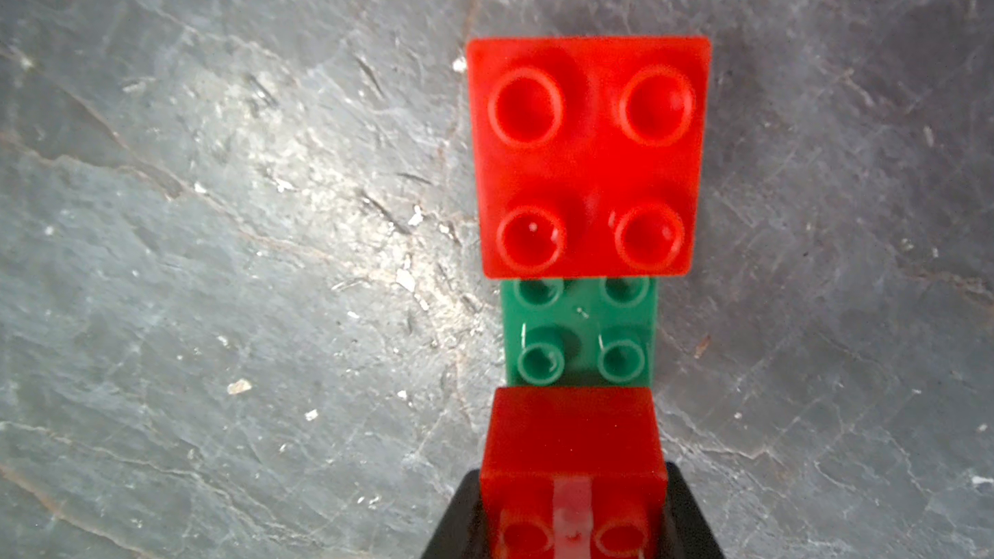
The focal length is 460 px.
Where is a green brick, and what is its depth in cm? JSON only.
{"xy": [578, 325], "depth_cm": 9.1}
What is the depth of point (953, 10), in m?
0.094
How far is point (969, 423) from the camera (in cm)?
13.1
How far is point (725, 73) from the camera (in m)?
0.097
